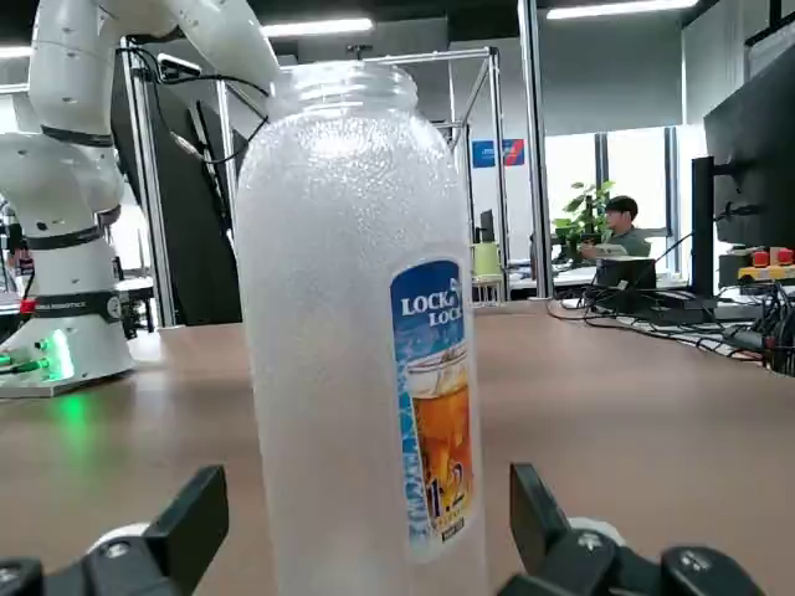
Operator: In the image from the wrist camera, what shift lines the gripper up on the bottle?
A: left: 0.4 centimetres, down: 5.1 centimetres B: left: 0.4 centimetres, up: 5.1 centimetres
Robot: B
